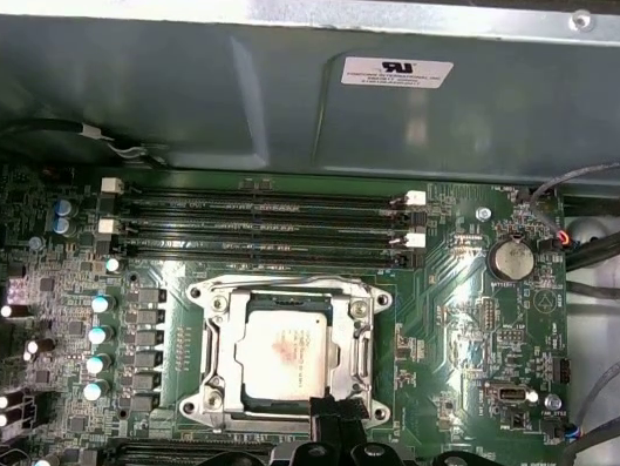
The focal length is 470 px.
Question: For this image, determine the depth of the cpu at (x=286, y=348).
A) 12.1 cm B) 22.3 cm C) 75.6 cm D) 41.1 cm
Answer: B

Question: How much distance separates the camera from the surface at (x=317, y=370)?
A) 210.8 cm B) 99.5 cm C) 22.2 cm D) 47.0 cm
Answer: C

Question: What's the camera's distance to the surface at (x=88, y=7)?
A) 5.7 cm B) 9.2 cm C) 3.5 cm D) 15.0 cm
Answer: B

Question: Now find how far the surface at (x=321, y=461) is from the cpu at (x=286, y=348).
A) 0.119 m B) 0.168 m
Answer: A

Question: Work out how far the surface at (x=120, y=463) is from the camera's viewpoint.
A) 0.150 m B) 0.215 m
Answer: B

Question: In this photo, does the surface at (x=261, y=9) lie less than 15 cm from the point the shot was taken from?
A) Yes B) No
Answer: A

